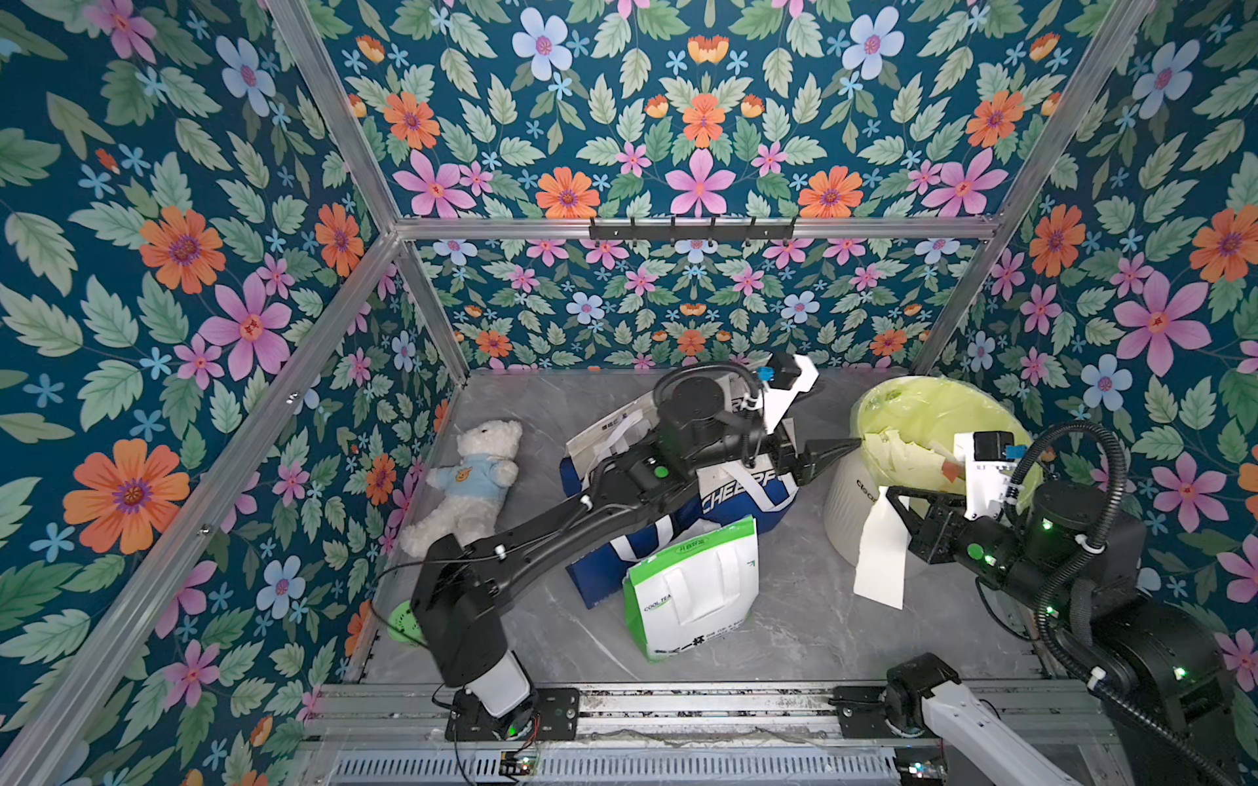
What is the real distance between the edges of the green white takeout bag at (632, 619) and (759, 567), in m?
0.206
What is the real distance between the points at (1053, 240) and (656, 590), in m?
0.912
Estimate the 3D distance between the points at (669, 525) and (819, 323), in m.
0.672
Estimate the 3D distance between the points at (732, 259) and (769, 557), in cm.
62.0
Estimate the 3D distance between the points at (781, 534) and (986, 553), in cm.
51.0
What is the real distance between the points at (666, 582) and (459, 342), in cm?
85.0
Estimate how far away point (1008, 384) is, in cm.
96.0
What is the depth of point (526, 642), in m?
0.829
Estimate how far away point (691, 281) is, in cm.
107.5
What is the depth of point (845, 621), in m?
0.846
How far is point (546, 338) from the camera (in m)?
1.187
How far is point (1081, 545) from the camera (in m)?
0.367
